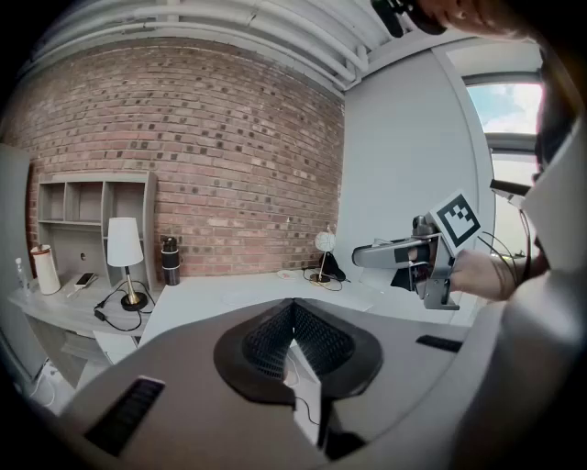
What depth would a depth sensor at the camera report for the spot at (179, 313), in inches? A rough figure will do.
17 inches from the camera.
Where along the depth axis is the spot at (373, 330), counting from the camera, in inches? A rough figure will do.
The camera is 2 inches from the spot at (373, 330).
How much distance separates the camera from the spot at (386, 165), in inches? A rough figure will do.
It's 36 inches away.
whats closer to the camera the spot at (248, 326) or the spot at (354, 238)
the spot at (248, 326)
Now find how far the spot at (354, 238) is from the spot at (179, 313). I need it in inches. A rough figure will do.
roughly 50 inches
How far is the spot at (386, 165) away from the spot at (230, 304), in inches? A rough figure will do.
About 54 inches apart.
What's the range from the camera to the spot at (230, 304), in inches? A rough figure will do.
Looks like 23 inches.
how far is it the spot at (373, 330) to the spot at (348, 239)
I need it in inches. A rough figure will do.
It comes to 48 inches.
